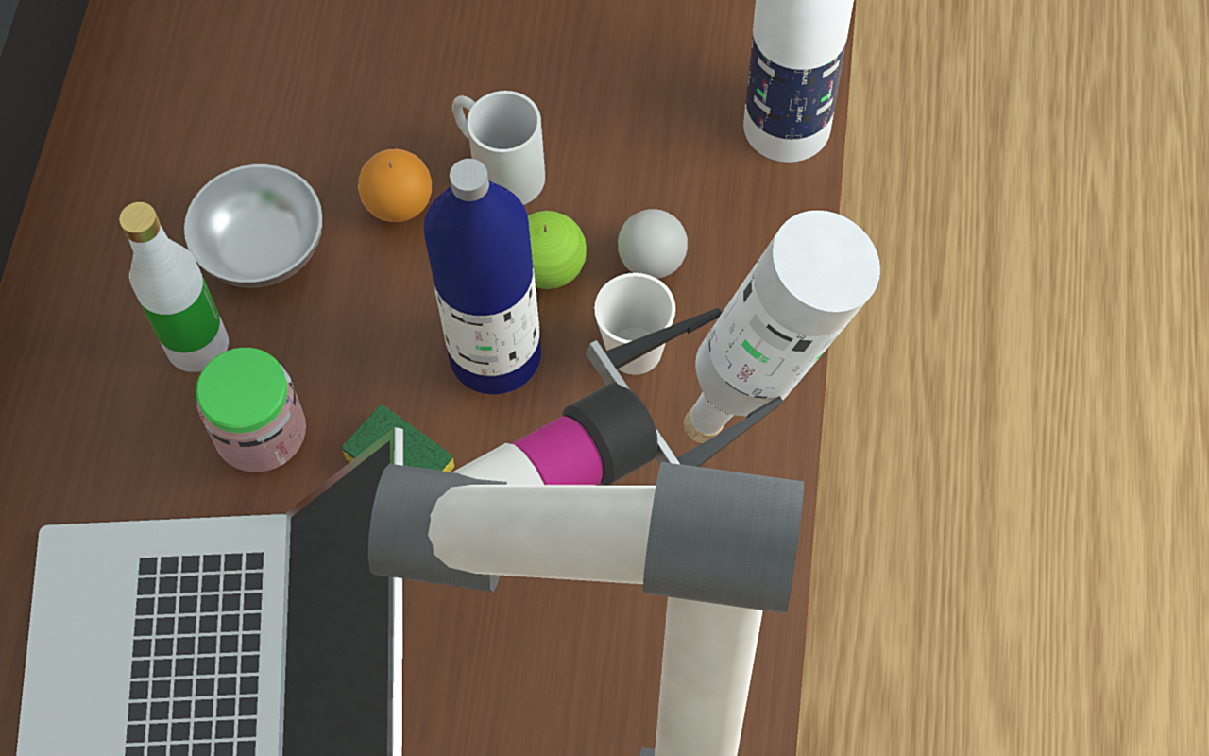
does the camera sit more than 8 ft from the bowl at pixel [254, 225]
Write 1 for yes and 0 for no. 0
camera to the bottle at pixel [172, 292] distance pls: Roughly 5.2 ft.
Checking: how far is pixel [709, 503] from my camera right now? Roughly 3.3 ft.
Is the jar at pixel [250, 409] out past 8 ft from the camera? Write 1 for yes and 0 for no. 0
